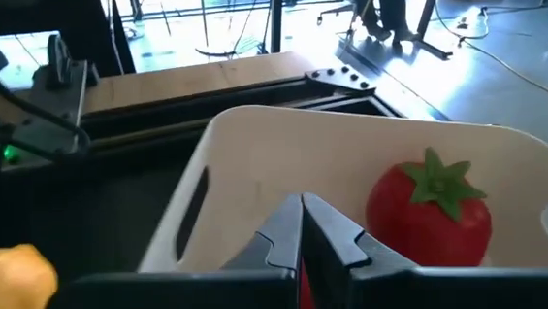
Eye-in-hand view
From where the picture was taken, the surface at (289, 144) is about 20.8cm away.
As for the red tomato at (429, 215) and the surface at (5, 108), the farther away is the surface at (5, 108).
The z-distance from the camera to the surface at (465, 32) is 295.1cm.
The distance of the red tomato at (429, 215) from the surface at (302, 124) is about 8.9cm.
